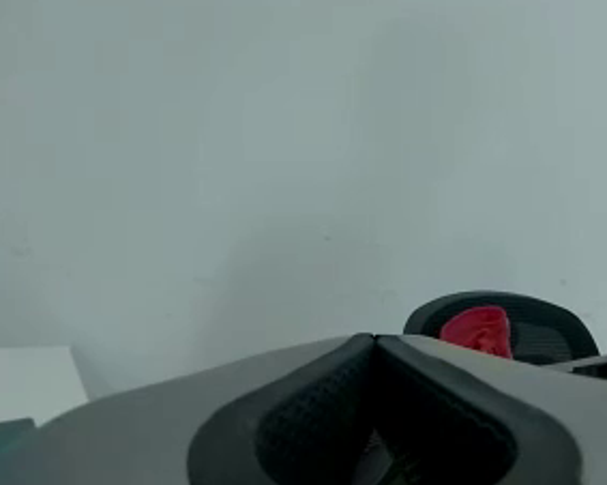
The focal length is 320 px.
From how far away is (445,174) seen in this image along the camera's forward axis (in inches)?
21.94

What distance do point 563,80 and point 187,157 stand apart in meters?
0.81

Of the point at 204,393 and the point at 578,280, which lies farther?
the point at 578,280

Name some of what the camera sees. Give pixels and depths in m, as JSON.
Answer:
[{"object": "chair", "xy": [517, 314], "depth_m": 0.310}]

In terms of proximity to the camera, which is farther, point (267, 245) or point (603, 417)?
point (267, 245)

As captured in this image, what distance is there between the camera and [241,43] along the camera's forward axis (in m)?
0.51

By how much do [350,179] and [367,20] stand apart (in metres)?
0.31

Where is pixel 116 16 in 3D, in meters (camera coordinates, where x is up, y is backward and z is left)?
(0.404, -0.499, 0.377)

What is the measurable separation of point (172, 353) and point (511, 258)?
27.44 inches

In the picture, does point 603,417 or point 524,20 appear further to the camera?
point 524,20

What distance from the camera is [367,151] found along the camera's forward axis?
54.9cm

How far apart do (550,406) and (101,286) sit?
692 mm

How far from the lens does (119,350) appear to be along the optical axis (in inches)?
24.37

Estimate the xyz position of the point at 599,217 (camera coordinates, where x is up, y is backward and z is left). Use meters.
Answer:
(0.028, -0.577, -0.698)

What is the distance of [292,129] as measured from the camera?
0.54 m

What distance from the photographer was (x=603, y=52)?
19.43 inches

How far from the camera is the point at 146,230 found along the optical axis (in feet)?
1.89

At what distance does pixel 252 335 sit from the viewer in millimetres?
613
